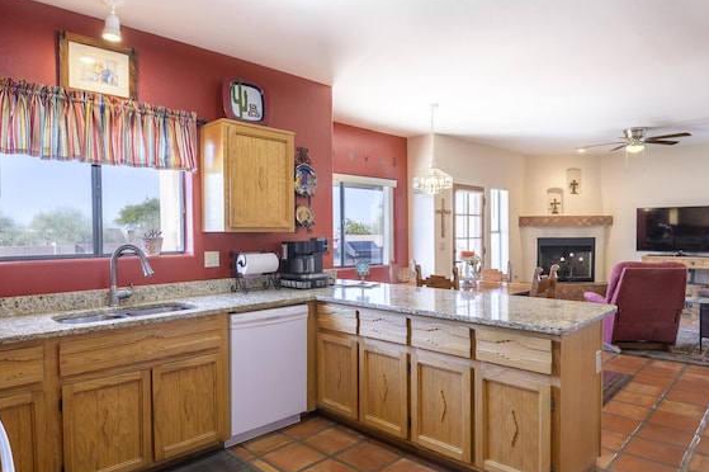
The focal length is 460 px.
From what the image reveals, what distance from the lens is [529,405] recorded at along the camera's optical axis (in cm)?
217

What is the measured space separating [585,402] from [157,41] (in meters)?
3.30

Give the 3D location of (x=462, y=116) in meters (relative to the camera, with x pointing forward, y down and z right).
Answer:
(5.36, -1.36, 1.22)

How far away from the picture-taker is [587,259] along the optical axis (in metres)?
8.30

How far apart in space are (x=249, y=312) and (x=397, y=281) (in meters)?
2.75

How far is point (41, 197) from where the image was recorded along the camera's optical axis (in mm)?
2641

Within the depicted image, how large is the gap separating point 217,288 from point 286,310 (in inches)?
24.3

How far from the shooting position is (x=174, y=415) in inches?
97.7

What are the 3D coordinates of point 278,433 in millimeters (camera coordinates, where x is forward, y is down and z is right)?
(2955, 1277, -494)

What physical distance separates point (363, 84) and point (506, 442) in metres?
3.08

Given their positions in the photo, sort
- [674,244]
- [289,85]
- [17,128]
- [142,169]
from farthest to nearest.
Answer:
[674,244] → [289,85] → [142,169] → [17,128]

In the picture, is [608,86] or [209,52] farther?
[608,86]

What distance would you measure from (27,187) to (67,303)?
2.33ft

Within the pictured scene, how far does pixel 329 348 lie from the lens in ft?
10.2

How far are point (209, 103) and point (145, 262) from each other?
1.27 meters

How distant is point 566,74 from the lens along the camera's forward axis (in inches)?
156

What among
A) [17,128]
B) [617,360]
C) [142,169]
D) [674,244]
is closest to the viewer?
[17,128]

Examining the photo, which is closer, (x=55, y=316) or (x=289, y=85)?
(x=55, y=316)

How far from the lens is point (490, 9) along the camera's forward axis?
2.77 metres

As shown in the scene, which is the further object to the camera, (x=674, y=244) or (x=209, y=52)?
(x=674, y=244)

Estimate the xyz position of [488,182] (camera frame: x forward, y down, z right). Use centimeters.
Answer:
(738, -84, 210)

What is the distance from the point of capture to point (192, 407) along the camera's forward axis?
8.38ft

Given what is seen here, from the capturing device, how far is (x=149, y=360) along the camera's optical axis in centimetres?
238
